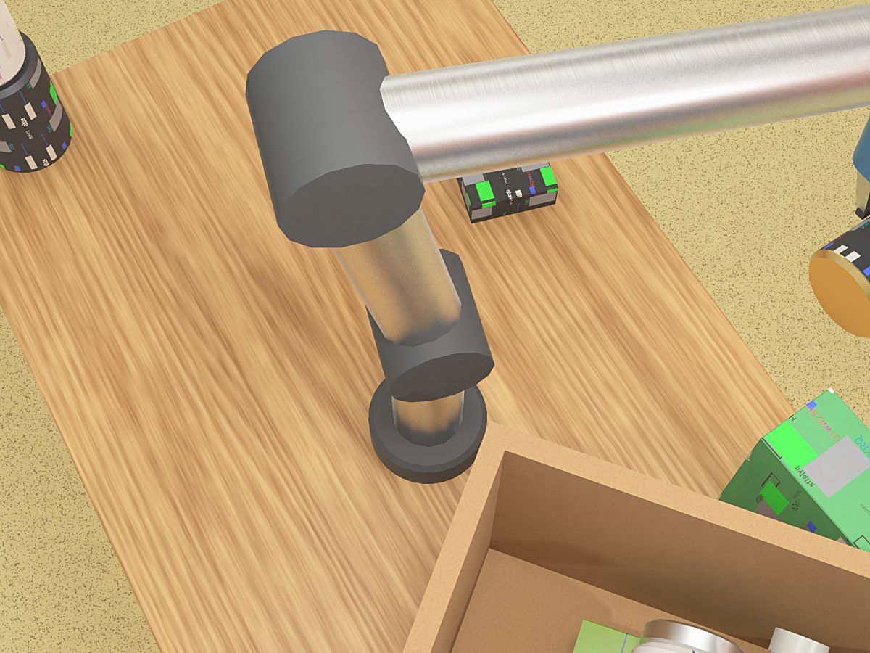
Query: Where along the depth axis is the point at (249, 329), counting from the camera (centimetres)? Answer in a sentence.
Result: Seen from the camera, the point at (249, 329) lies at a depth of 97.5 centimeters.
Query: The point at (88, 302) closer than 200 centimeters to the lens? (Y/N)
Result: Y
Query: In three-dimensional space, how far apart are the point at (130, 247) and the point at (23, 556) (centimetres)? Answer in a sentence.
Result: The vector from the point at (130, 247) to the point at (23, 556) has a length of 70.0 centimeters.
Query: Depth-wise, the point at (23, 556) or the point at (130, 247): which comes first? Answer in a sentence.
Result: For the point at (23, 556) versus the point at (130, 247), closer to the camera is the point at (130, 247).
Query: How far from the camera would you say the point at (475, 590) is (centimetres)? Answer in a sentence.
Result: Measured from the camera, the point at (475, 590) is 88.3 centimeters away.
